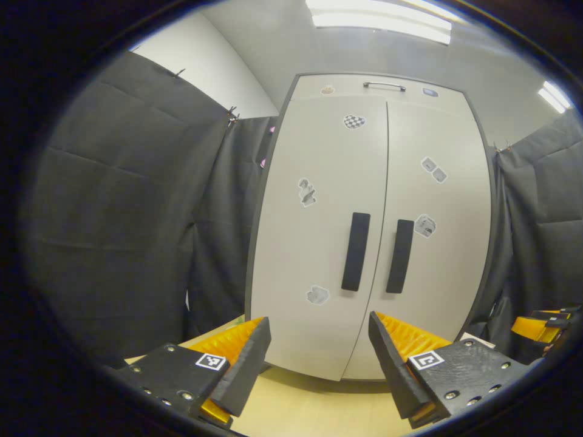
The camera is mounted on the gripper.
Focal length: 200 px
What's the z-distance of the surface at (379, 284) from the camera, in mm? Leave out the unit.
310
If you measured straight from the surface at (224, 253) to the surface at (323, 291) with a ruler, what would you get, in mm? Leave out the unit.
872
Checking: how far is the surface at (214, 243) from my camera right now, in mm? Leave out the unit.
1104
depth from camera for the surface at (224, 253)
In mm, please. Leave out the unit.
1086
